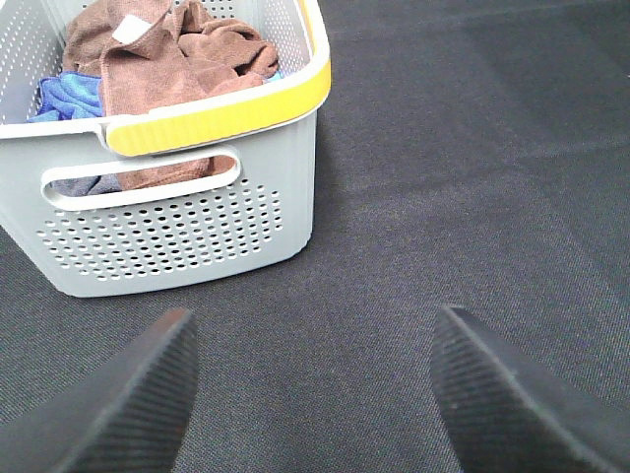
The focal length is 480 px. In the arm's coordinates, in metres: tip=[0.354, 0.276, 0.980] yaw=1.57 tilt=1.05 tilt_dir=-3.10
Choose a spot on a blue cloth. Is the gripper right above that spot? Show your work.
Blue cloth: pixel (70, 97)
Spot straight below the gripper: below the picture
Error right in the picture ≈ -0.237 m
Error up in the picture ≈ 0.329 m
Picture right, in the arm's axes = (cos(yaw), sin(yaw)) = (cos(1.57), sin(1.57)) = (0.001, 1.000)
Picture up, in the arm's axes = (-sin(yaw), cos(yaw)) = (-1.000, 0.001)
Move = error right · picture right + error up · picture up = -0.237 · (0.001, 1.000) + 0.329 · (-1.000, 0.001) = (-0.329, -0.237) m
New position = tip + move = (0.354, 0.276) + (-0.329, -0.237) = (0.025, 0.039) m
Length of the move = √((-0.329)² + (-0.237)²) = 0.405 m
Lined up (within 0.02 m)? 0.405 ≥ 0.02, so no
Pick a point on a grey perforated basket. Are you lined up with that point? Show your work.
Grey perforated basket: pixel (178, 241)
Spot straight below the gripper: below the picture
Error right in the picture ≈ -0.109 m
Error up in the picture ≈ 0.165 m
Picture right, in the arm's axes = (cos(yaw), sin(yaw)) = (cos(1.57), sin(1.57)) = (0.001, 1.000)
Picture up, in the arm's axes = (-sin(yaw), cos(yaw)) = (-1.000, 0.001)
Move = error right · picture right + error up · picture up = -0.109 · (0.001, 1.000) + 0.165 · (-1.000, 0.001) = (-0.165, -0.109) m
New position = tip + move = (0.354, 0.276) + (-0.165, -0.109) = (0.189, 0.167) m
Length of the move = √((-0.165)² + (-0.109)²) = 0.198 m
Lined up (within 0.02 m)? 0.198 ≥ 0.02, so no
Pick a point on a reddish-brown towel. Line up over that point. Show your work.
Reddish-brown towel: pixel (137, 74)
Spot straight below the gripper: below the picture
Error right in the picture ≈ -0.166 m
Error up in the picture ≈ 0.330 m
Picture right, in the arm's axes = (cos(yaw), sin(yaw)) = (cos(1.57), sin(1.57)) = (0.001, 1.000)
Picture up, in the arm's axes = (-sin(yaw), cos(yaw)) = (-1.000, 0.001)
Move = error right · picture right + error up · picture up = -0.166 · (0.001, 1.000) + 0.330 · (-1.000, 0.001) = (-0.330, -0.166) m
New position = tip + move = (0.354, 0.276) + (-0.330, -0.166) = (0.024, 0.110) m
Length of the move = √((-0.330)² + (-0.166)²) = 0.369 m
Lined up before moving (within 0.02 m)? 0.369 ≥ 0.02, so no
